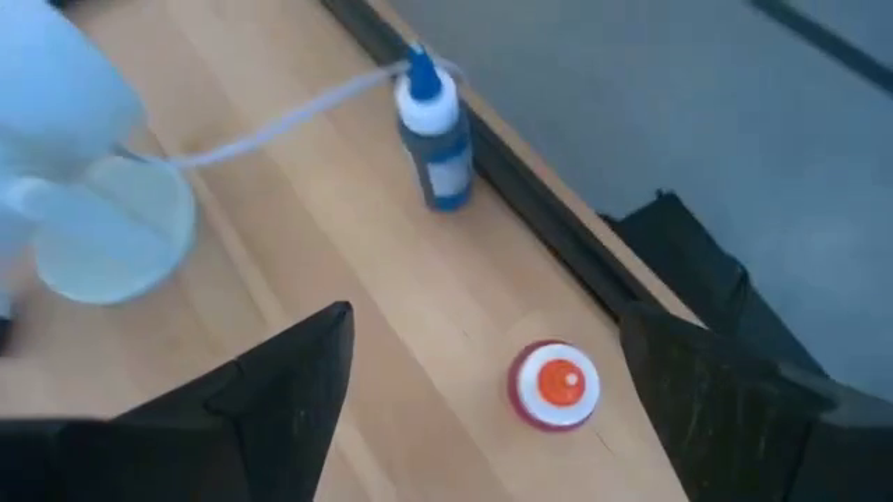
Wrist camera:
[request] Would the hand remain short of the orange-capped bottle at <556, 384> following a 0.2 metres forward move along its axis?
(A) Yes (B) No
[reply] B
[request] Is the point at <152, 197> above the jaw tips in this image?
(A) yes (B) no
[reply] A
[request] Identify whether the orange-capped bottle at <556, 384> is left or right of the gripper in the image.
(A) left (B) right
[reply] B
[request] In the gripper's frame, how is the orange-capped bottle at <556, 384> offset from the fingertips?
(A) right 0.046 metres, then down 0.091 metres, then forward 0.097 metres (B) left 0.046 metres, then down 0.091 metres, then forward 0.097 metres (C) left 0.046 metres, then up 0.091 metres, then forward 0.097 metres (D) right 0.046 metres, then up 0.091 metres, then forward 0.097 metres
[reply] A
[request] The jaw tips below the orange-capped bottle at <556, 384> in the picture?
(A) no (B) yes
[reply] A
